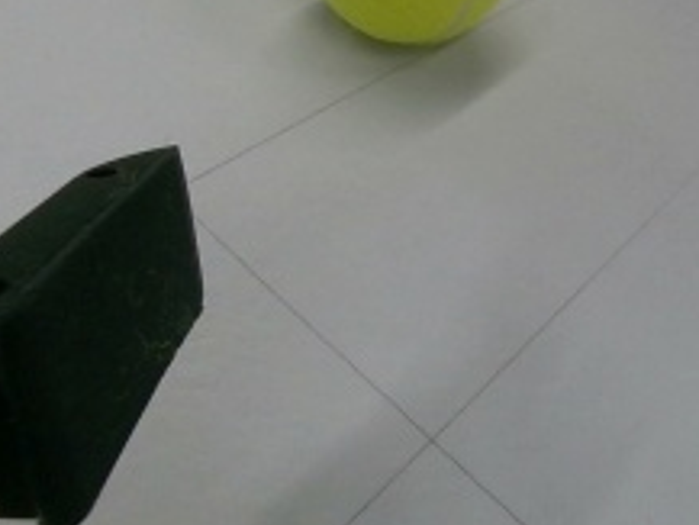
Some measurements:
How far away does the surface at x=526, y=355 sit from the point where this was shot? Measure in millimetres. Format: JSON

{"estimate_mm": 161}

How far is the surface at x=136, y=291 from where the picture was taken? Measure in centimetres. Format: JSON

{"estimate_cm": 9}

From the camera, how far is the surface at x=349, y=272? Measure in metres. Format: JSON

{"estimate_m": 0.17}

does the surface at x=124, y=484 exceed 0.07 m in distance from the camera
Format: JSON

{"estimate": true}

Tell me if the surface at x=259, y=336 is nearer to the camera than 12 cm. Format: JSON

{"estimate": false}

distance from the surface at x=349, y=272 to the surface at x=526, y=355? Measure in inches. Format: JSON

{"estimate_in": 2}

